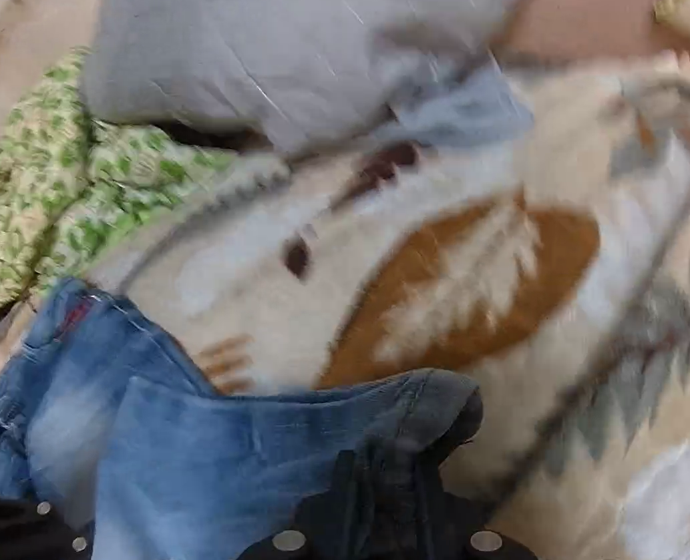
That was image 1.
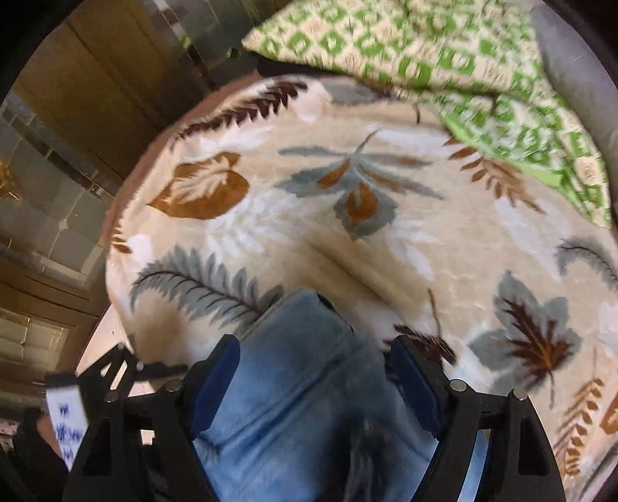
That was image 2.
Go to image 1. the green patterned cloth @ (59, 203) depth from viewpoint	17.6 inches
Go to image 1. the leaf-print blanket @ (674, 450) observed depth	4.4 inches
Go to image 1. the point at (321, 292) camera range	9.8 inches
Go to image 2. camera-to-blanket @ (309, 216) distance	8.4 inches
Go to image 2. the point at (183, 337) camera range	7.8 inches
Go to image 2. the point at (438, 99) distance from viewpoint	8.2 inches
